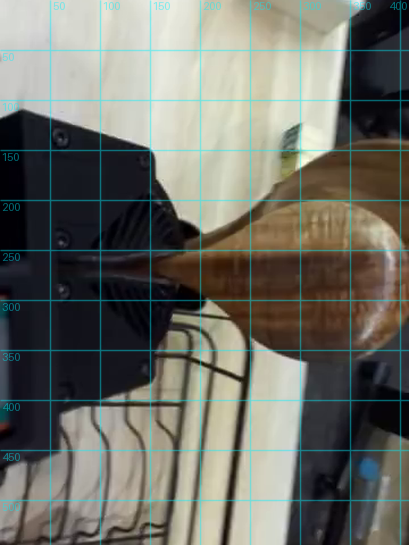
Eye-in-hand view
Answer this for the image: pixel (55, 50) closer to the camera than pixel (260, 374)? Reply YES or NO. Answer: YES
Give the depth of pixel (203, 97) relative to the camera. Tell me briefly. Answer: It's 392mm away.
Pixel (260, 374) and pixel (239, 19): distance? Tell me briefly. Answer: Just about 357mm.
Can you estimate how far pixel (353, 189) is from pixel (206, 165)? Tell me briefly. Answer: Close to 222mm.
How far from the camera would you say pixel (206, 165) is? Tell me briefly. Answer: It's about 394mm away.
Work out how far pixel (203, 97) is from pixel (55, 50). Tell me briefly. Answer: It's about 135mm.
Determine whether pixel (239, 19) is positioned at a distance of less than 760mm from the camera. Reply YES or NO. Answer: YES
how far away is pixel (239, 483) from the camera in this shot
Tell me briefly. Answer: About 415mm.
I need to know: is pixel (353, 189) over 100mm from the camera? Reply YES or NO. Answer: YES
